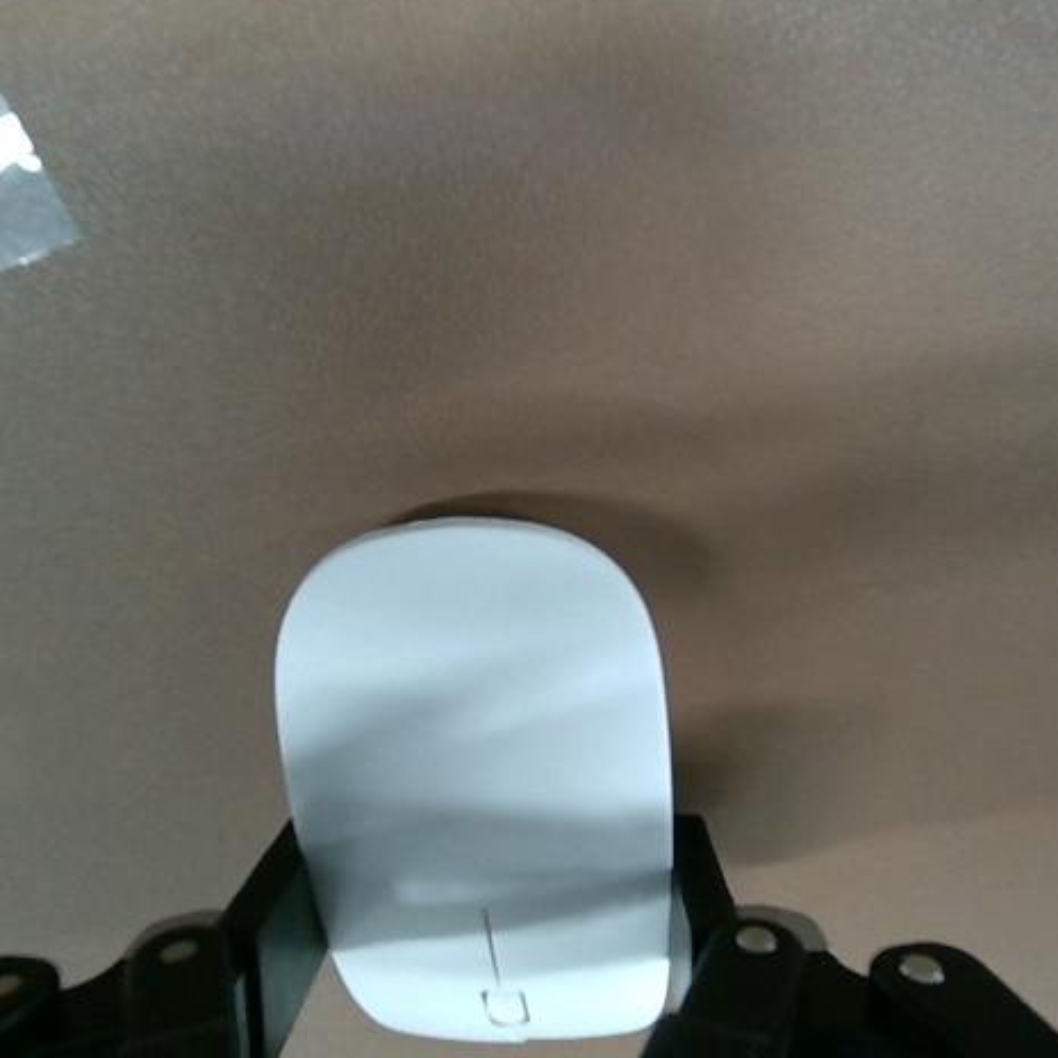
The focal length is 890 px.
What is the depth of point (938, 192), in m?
0.110
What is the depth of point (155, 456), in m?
0.130
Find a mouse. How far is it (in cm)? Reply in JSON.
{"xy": [472, 688], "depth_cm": 13.0}
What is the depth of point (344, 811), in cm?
13.7
